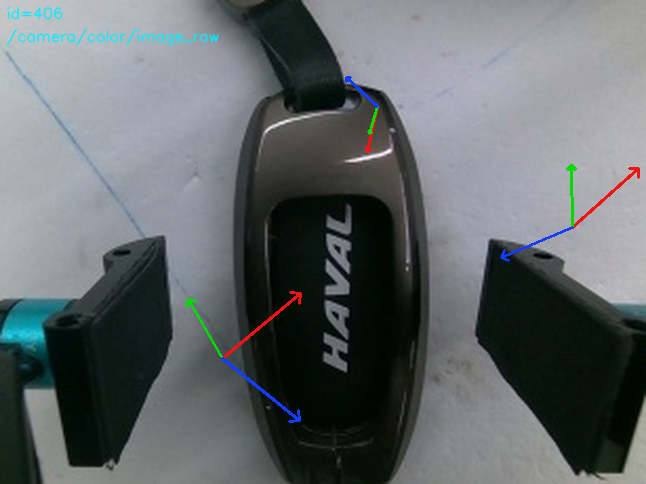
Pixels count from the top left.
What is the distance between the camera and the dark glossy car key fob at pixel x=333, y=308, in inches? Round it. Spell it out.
four inches

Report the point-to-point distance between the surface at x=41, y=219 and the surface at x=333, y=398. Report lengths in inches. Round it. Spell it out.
three inches

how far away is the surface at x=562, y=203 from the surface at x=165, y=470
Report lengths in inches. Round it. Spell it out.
five inches

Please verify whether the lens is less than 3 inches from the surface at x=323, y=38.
no

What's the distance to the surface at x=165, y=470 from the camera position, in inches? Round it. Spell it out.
five inches

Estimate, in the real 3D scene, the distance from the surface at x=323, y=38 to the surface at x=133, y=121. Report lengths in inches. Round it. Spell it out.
two inches

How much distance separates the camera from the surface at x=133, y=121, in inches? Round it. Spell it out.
four inches

